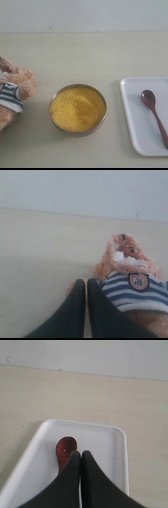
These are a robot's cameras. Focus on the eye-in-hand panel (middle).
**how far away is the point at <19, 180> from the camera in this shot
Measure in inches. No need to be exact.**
24 inches

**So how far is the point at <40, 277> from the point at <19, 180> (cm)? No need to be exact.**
39 centimeters

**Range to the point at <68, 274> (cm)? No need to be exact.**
40 centimeters

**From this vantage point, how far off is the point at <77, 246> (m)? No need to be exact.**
0.50 meters

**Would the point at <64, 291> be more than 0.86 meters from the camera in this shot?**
no

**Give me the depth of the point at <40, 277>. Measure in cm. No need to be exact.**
39 centimeters

